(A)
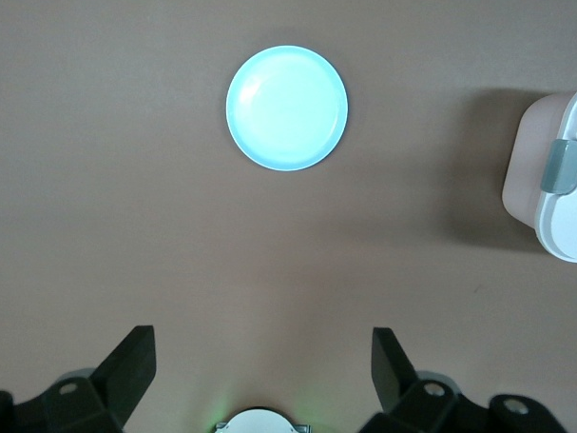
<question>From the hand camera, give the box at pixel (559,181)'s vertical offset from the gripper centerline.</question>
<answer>Offset is 7.1cm up.</answer>
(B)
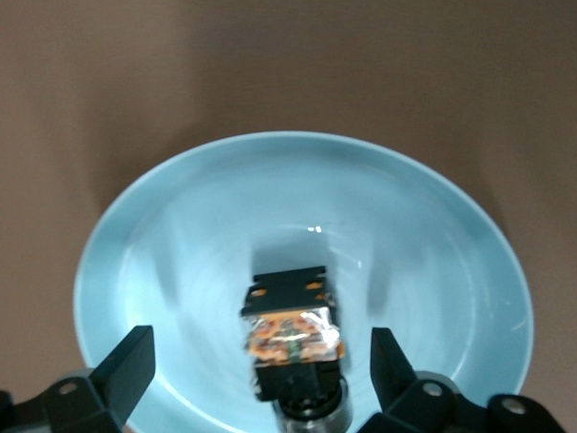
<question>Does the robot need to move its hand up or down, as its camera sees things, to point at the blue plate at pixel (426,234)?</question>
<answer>Looks like up.</answer>
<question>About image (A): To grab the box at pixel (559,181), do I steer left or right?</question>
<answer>It's right for the box at pixel (559,181).</answer>
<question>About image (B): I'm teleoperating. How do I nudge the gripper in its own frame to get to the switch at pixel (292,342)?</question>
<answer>I'd say 1.3cm to the right, 1.5cm up and 2.7cm back.</answer>
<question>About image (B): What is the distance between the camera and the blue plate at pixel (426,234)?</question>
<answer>Close to 14.2cm.</answer>
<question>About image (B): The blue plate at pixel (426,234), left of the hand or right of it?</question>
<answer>From what I can see, right.</answer>
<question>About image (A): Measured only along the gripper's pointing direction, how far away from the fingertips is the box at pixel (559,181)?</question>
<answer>Around 28.3cm forward.</answer>
